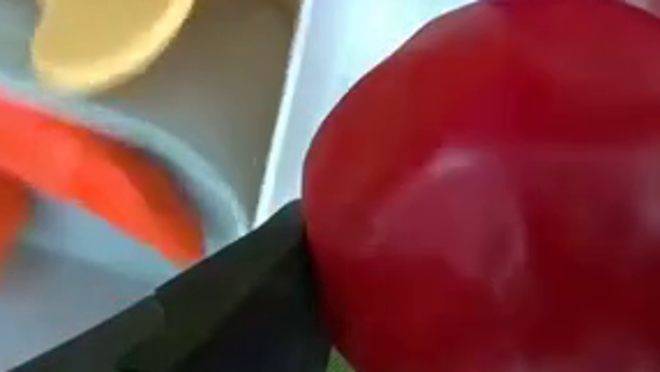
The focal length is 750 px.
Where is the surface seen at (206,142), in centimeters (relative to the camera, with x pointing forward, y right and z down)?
(16.1, -2.4, -0.9)

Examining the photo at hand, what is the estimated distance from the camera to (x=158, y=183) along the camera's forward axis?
0.858 feet

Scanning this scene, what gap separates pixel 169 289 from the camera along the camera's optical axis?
8.4cm

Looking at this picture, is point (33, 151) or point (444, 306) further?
point (33, 151)

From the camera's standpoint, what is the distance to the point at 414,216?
82 millimetres

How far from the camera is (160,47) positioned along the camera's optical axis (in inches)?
5.78

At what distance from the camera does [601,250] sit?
7.7 centimetres

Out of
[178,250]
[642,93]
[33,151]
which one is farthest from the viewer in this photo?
[178,250]

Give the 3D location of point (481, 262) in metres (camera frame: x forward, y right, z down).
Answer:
(0.080, 0.016, 0.008)

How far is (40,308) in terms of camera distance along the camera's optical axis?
288 millimetres

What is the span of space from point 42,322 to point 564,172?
247mm

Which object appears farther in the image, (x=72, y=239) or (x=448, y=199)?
(x=72, y=239)

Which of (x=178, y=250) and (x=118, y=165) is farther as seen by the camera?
(x=178, y=250)

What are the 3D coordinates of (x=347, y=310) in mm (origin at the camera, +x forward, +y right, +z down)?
(93, 3, 15)

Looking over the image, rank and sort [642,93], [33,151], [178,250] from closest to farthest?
[642,93]
[33,151]
[178,250]

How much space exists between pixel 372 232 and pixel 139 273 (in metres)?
0.222

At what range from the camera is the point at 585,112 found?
76mm

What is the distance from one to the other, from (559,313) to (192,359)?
38mm

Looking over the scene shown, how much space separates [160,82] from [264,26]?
43 millimetres

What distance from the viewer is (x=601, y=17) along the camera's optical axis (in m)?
0.085

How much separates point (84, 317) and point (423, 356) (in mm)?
223

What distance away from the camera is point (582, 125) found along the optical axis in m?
0.076
